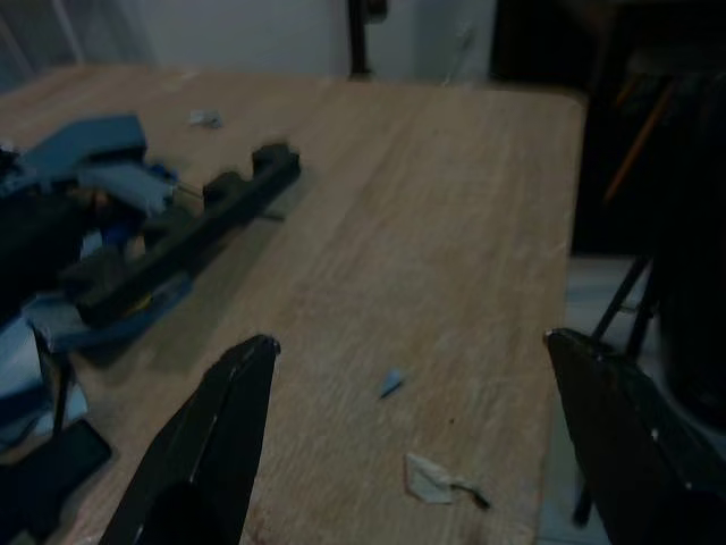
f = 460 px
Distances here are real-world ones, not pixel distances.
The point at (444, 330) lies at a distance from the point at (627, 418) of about seventeen centimetres.
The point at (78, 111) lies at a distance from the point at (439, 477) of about fifty-four centimetres.
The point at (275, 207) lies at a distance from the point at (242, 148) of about ten centimetres.
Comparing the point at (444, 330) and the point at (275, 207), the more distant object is the point at (275, 207).
